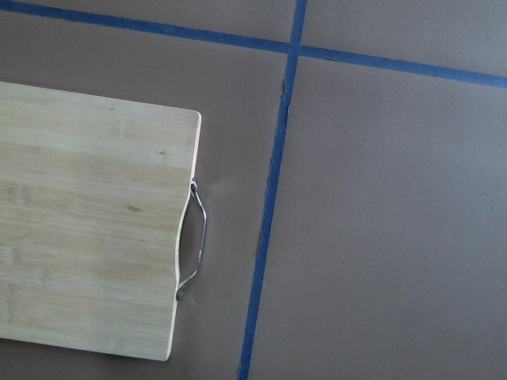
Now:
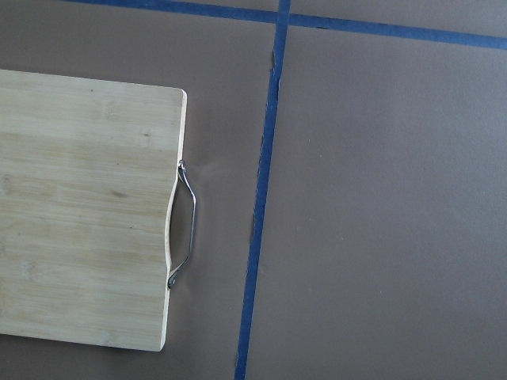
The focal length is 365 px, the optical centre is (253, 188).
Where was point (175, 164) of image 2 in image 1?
[188, 181]
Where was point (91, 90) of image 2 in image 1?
[111, 109]
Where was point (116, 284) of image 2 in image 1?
[126, 294]
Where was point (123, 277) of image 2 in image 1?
[133, 288]
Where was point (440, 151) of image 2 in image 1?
[436, 178]
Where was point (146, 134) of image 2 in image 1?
[161, 152]
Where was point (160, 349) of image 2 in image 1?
[166, 359]
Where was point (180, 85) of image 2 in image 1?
[195, 108]
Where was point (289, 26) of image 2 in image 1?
[300, 56]
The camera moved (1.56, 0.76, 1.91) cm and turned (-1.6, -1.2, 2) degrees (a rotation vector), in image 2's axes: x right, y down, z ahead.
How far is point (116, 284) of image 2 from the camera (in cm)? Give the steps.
Match in image 1: (126, 294)
Lens distortion: small
With the camera's turn undone = (126, 294) rotated by (1.6, 1.2, -2) degrees = (139, 287)
Shift in x = 139 − 116 = 23 px
Pixels from centre = 139 − 253 = -114 px
Depth = (focal length × move right − pixels from centre × move ahead) / shift = (365 × 1.56 − (-114) × 1.91) / 23 = (569.4 − (-217.74)) / 23 = 787.14 / 23 = 34.2 cm
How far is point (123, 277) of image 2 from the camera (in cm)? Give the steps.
Match in image 1: (133, 288)
Lens distortion: small
With the camera's turn undone = (133, 288) rotated by (1.6, 1.2, -2) degrees = (146, 280)
Shift in x = 146 − 123 = 23 px
Pixels from centre = 146 − 253 = -107 px
Depth = (focal length × move right − pixels from centre × move ahead) / shift = (365 × 1.56 − (-107) × 1.91) / 23 = (569.4 − (-204.37)) / 23 = 773.77 / 23 = 33.6 cm
